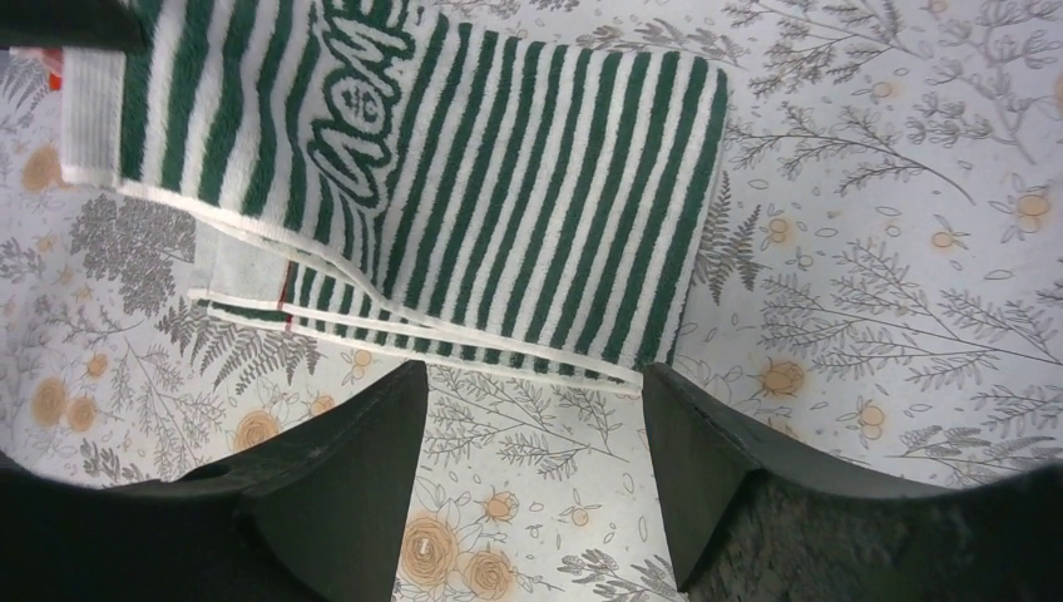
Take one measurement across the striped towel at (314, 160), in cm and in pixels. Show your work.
Physical span ~ 28.9 cm
Edges: (62, 112), (695, 234)
Span in the image = sqrt((695 - 62)**2 + (234 - 112)**2) = 645 px
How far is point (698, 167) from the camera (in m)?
0.315
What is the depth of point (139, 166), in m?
0.209
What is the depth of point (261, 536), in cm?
6.1
